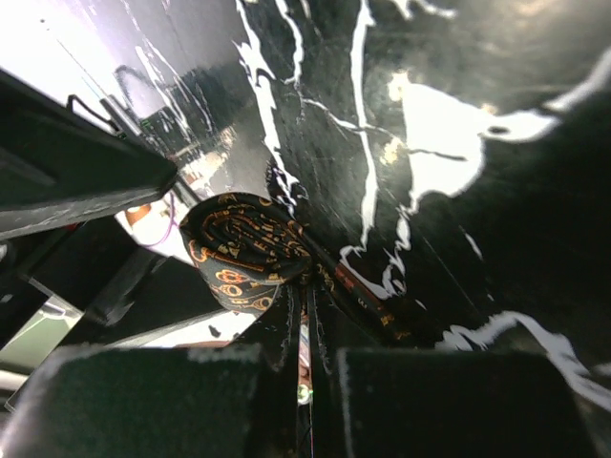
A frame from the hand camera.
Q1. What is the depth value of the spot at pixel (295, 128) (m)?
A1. around 0.084 metres

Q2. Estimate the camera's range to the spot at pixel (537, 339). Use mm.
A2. around 62 millimetres

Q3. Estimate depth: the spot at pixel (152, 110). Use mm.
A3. around 242 millimetres

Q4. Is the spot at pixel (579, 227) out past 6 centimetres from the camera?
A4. no

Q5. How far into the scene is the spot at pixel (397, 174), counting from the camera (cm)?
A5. around 6.3 centimetres

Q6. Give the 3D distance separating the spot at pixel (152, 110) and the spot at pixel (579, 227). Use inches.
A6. around 10.0 inches

